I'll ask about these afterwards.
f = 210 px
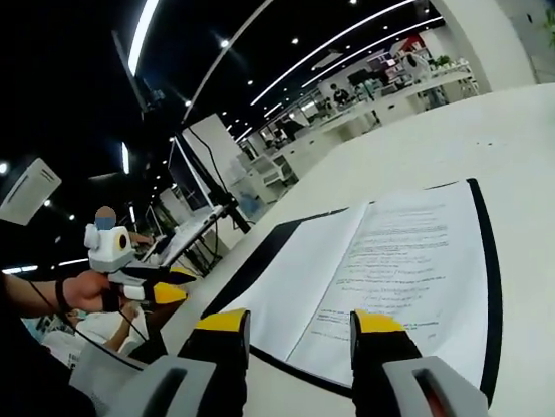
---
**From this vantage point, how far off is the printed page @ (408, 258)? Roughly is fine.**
Approximately 20 cm.

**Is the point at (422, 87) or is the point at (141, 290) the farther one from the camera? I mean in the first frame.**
My answer is the point at (422, 87).

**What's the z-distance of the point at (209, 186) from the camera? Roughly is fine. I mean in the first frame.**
I'd estimate 73 cm.

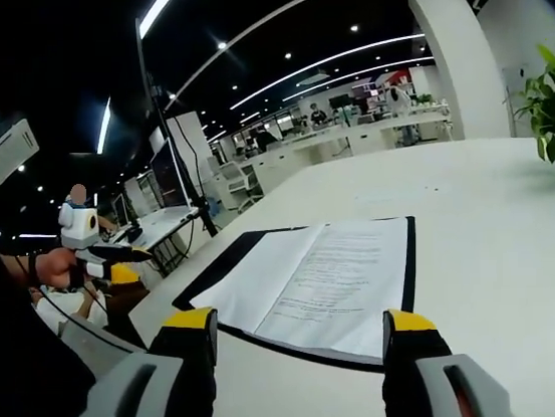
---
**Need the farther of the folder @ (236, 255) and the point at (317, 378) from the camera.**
The folder @ (236, 255) is the more distant one.

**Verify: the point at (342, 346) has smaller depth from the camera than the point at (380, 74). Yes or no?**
yes

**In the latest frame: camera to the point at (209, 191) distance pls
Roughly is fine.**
About 416 cm from the camera.

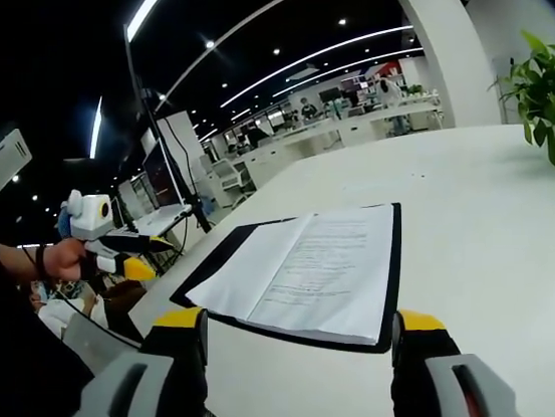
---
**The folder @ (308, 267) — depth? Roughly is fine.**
33 cm.

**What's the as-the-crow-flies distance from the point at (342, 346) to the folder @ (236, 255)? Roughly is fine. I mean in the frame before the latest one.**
It's about 39 cm.

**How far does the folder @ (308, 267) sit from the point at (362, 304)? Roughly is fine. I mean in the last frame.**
About 13 cm.

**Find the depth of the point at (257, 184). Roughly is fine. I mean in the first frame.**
Close to 375 cm.

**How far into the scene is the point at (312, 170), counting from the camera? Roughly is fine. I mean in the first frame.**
Somewhere near 95 cm.

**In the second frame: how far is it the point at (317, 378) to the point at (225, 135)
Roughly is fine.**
Estimated: 621 cm.

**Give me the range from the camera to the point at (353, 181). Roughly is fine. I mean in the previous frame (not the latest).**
I'd estimate 71 cm.

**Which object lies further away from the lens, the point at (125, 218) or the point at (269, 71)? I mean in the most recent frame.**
That would be the point at (269, 71).

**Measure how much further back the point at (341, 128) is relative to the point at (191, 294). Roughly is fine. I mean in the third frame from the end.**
About 235 cm.

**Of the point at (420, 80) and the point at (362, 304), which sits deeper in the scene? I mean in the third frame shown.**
That would be the point at (420, 80).

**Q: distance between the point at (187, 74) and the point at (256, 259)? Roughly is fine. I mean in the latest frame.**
Close to 391 cm.

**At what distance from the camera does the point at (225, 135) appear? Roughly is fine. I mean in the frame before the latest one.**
It's roughly 573 cm from the lens.

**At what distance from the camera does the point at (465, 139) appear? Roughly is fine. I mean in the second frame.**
About 171 cm.

